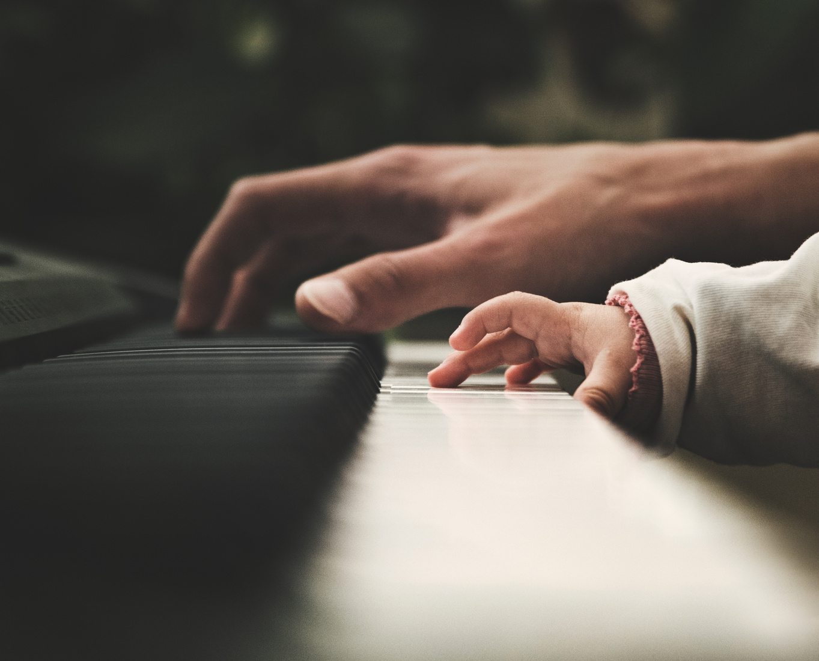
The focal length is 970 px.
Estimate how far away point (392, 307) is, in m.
0.341
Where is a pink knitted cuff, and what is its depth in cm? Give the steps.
Location: (640, 374)
Edges: (627, 295), (645, 432)
Apparent size = sqrt((645 - 627)^2 + (432 - 295)^2) = 138 px
Actual size: about 4.3 cm
Depth = focal length * actual size / apparent size = 970 * 4.3 / 138 = 30.2 cm
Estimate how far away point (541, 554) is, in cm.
18.0
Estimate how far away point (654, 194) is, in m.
0.441
